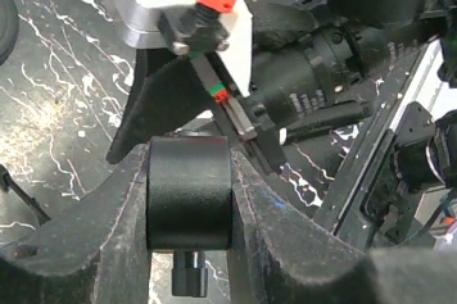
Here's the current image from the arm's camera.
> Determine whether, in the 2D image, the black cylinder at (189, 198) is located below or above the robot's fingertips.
below
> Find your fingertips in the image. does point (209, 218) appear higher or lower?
lower
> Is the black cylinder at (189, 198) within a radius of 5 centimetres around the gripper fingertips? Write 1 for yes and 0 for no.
1
